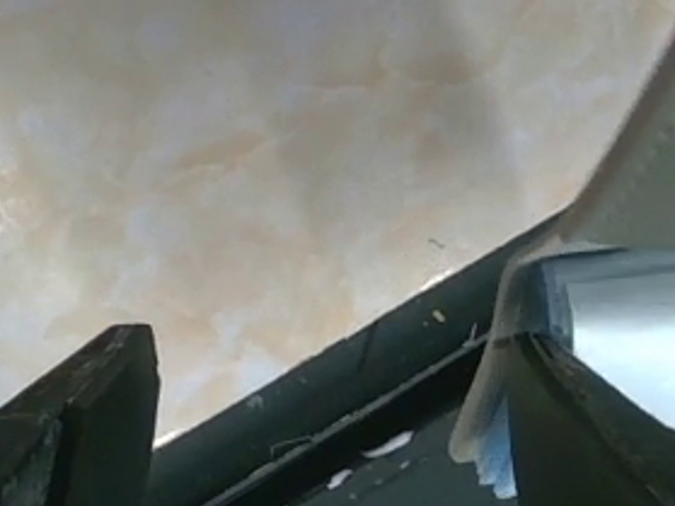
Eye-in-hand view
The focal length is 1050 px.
<question>Depth of the point at x=347, y=395 from the viewer, in mm? A rough figure will do. Return JSON.</question>
<answer>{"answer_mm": 298}</answer>
<question>Please verify whether the lens is less than 40 millimetres from the point at x=71, y=490. Return JSON.</question>
<answer>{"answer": false}</answer>
<question>I'd like the distance from the camera to the point at x=172, y=313. [mm] A rough figure will do. Return JSON.</question>
<answer>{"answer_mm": 260}</answer>
<question>How far is the point at x=209, y=122 from where the picture was taken, in mm? A rough figure will do. Return JSON.</question>
<answer>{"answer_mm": 244}</answer>
<question>How much further away from here is the point at x=472, y=146 than the point at x=187, y=78, in mm? A rough figure will do. Return JSON.</question>
<answer>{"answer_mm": 39}</answer>
<question>Depth estimate for the point at x=47, y=250, please. [mm] A rough figure will do. Return JSON.</question>
<answer>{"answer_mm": 240}</answer>
<question>What's the straight distance from the point at x=347, y=395 over to the point at x=172, y=313, in mm? A rough figure will do. Return JSON.</question>
<answer>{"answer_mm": 63}</answer>
